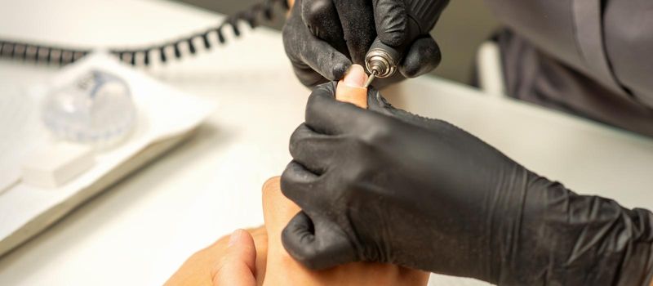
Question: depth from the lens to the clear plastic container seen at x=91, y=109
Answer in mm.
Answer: Somewhere near 635 mm.

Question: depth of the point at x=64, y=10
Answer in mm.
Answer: Somewhere near 833 mm.

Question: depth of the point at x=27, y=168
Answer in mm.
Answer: Somewhere near 594 mm.

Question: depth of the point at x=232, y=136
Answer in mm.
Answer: Somewhere near 677 mm.

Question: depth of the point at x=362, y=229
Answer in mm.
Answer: Somewhere near 454 mm.

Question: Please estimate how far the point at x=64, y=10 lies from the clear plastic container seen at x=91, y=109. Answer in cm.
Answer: My estimate is 23.2 cm.

